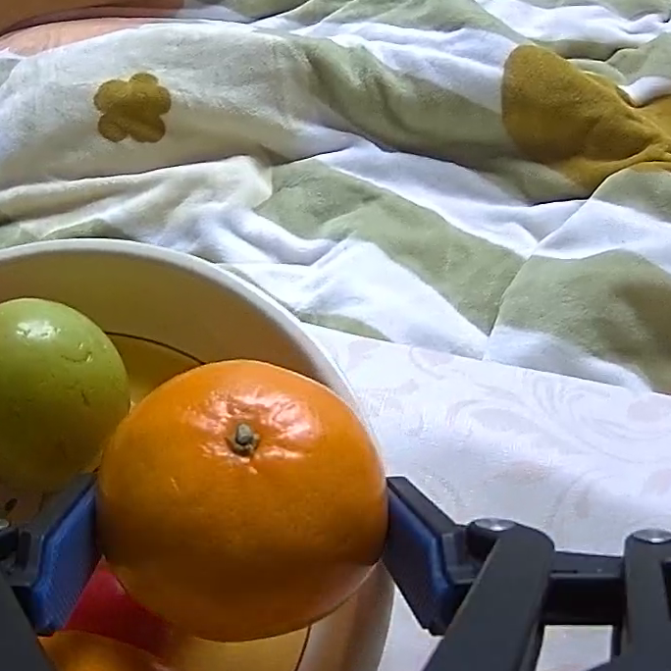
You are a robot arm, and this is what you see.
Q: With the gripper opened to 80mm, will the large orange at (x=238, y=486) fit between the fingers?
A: yep
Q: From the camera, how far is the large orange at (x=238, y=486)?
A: Looks like 117mm.
